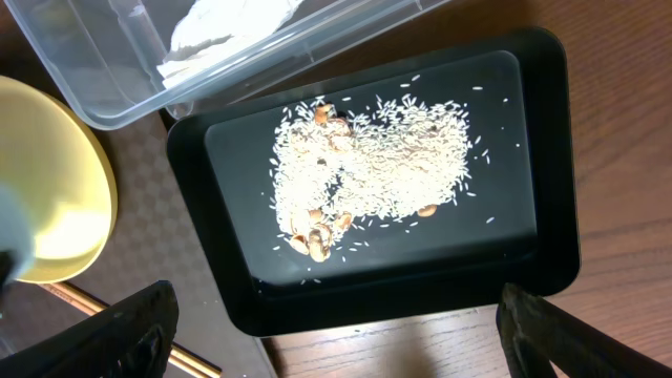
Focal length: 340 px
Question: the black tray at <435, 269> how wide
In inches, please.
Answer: 7.5 in

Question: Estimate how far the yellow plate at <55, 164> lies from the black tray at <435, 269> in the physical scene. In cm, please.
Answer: 34.8 cm

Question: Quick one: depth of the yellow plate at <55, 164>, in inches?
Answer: 11.8 in

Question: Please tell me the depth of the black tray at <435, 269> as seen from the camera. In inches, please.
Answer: 11.5 in

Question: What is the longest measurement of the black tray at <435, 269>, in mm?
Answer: 274 mm

